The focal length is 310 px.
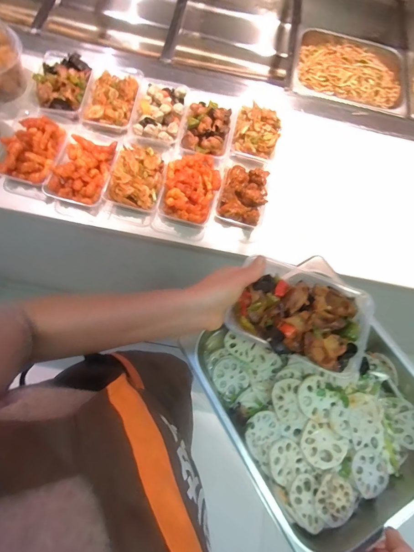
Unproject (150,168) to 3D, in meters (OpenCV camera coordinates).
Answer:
(-0.117, -0.225, 0.638)

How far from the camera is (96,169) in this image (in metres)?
0.632

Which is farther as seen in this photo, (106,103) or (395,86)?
(395,86)

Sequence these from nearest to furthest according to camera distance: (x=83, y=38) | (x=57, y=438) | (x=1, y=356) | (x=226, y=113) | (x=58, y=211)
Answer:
(x=57, y=438), (x=1, y=356), (x=58, y=211), (x=226, y=113), (x=83, y=38)

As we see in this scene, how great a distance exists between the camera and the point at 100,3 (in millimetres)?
1168

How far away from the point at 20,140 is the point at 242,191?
459 mm

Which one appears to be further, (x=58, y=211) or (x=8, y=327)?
(x=58, y=211)

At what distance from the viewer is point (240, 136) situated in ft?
2.293

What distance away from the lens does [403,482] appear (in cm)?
40.0

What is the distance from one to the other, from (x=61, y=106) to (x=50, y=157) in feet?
0.468

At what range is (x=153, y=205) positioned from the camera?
621 mm

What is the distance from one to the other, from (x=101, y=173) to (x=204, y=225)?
23.8 centimetres

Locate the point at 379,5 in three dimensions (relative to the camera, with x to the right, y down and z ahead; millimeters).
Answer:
(623, -980, 1107)

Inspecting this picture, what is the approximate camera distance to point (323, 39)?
1.025 metres

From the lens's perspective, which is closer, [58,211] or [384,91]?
[58,211]

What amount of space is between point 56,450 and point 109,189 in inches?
20.40

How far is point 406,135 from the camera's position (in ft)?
2.759

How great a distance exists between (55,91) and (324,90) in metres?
0.727

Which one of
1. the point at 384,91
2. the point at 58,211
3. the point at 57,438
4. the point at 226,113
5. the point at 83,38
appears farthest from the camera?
the point at 83,38

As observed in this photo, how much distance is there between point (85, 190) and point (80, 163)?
55mm

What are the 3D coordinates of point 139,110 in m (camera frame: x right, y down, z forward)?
(-0.152, -0.375, 0.691)

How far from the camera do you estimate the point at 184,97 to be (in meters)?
0.721

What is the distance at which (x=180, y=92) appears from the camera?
2.347 feet
